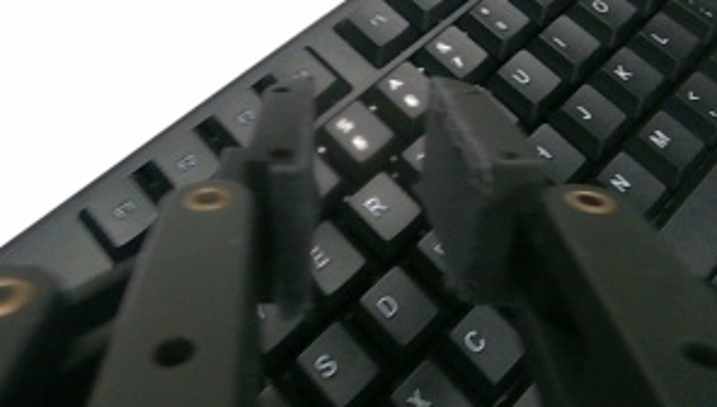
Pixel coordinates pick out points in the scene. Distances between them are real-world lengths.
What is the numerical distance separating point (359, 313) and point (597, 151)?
0.248ft

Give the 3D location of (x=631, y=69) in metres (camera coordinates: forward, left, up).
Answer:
(0.149, -0.076, 0.038)

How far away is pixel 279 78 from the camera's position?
0.453 feet

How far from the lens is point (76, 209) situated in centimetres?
12.5

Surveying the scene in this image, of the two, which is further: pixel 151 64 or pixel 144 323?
pixel 151 64

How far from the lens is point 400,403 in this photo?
11.4 centimetres

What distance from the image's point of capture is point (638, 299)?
62 millimetres

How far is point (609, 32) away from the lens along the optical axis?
0.502 feet

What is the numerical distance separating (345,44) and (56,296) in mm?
106

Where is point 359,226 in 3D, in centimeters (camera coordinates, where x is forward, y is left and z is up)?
(12.8, 0.0, -0.5)

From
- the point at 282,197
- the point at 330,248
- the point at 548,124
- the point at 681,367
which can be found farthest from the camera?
the point at 548,124

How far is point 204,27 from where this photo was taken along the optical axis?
0.168 metres

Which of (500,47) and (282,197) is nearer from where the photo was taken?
(282,197)

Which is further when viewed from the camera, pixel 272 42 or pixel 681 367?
pixel 272 42

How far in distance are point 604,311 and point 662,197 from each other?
0.094 metres

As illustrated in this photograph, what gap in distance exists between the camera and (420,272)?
0.126m

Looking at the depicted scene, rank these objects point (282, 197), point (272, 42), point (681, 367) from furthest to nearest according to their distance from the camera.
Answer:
point (272, 42)
point (282, 197)
point (681, 367)

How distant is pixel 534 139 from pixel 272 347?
8.3 cm

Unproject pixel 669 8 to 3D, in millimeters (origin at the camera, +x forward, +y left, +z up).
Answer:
(159, -94, 59)

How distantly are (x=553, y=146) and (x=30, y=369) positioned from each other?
12.3cm

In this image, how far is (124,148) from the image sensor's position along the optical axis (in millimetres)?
149

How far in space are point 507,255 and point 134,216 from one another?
8.5 centimetres

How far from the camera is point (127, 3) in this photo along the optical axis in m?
0.169
